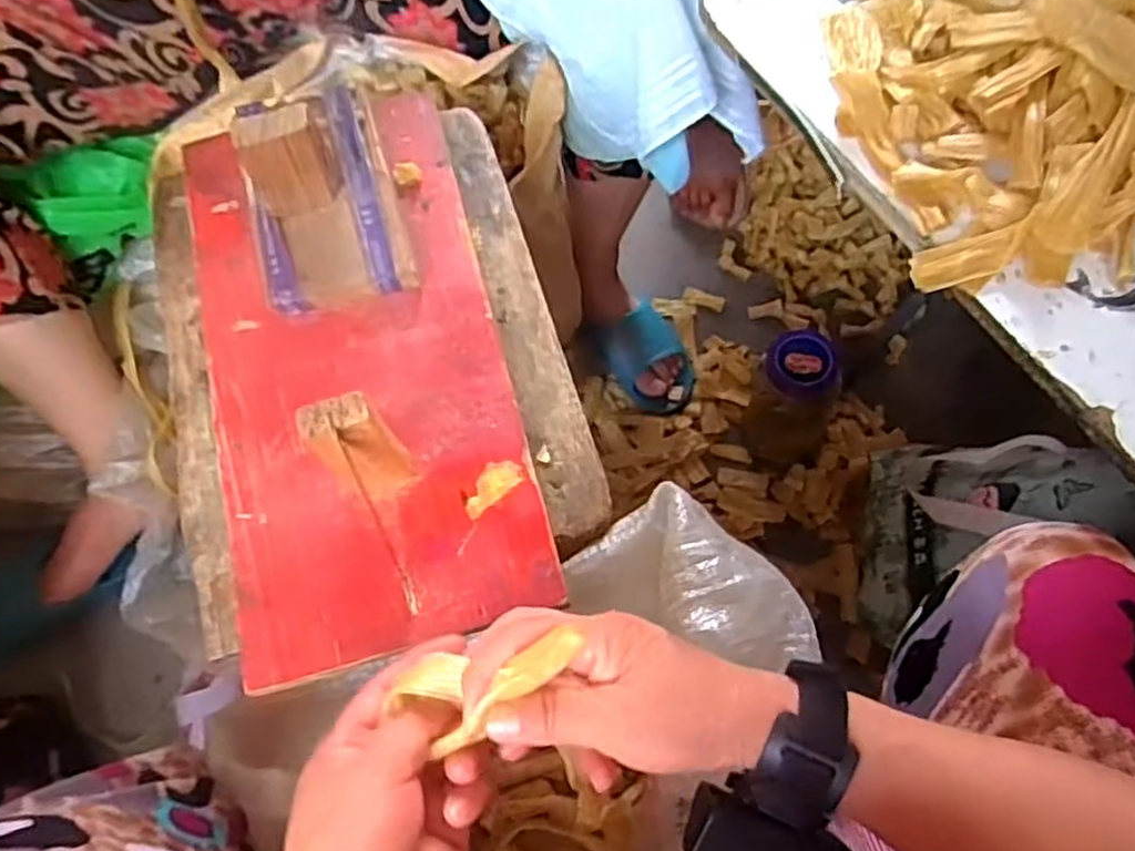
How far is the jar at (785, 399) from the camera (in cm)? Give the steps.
Endpoints: (814, 330), (765, 466)
True size ≈ 15.6 cm
Size in the image = √((814 - 765)² + (466 - 330)²) = 145 px
Focal length ≈ 790 px
Depth = focal length · true size / size in the image = 790 · 15.6 / 145 = 85.0 cm
